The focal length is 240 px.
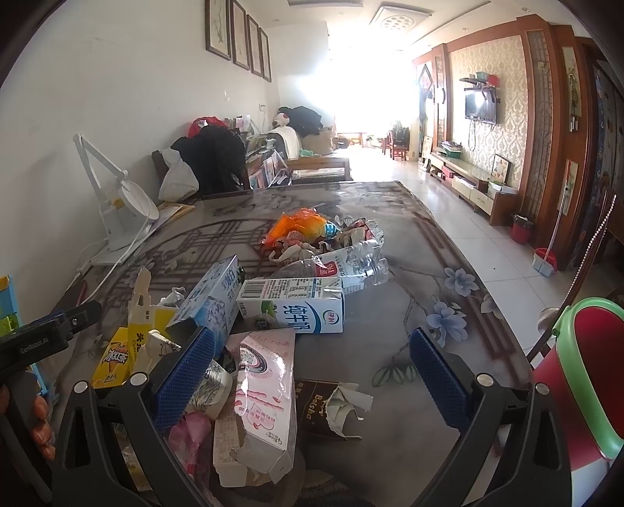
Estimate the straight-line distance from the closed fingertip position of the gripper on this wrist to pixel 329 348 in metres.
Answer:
0.128

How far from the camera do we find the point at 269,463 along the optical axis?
92 mm

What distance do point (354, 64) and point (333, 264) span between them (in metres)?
4.802

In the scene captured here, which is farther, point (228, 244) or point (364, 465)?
point (228, 244)

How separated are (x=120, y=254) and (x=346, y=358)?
1.921ft

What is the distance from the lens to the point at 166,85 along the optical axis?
2.261 feet

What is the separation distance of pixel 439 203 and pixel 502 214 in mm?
791

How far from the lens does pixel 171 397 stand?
61 mm

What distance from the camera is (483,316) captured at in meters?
0.245

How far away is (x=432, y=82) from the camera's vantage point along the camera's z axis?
304.0 cm

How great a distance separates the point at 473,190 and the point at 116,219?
304.8 centimetres

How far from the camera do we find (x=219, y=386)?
0.150 m

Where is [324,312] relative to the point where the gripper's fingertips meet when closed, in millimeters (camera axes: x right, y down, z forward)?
(11, 13, 110)

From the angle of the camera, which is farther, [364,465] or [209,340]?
[364,465]

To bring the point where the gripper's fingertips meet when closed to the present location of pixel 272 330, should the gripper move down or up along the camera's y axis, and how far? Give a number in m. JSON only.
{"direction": "down", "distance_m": 0.032}

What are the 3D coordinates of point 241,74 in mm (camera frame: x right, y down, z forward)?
(-615, -1645, 1541)

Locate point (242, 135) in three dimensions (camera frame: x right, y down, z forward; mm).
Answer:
(-442, -807, 1323)

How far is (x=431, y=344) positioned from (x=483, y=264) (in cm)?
188.7

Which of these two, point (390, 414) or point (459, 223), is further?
point (459, 223)

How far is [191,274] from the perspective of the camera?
1.239 feet

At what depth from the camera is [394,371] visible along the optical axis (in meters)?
0.211

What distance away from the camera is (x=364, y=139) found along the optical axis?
437.9 centimetres

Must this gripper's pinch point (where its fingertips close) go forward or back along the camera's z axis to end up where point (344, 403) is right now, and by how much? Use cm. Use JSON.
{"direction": "forward", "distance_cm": 4.1}

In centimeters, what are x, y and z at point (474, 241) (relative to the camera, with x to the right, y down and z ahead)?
(144.1, -19.6, 177.0)

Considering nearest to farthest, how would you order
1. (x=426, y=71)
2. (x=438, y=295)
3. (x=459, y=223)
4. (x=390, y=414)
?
(x=390, y=414)
(x=438, y=295)
(x=459, y=223)
(x=426, y=71)

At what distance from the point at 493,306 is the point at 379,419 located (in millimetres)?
220

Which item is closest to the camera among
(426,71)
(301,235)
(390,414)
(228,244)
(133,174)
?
(390,414)
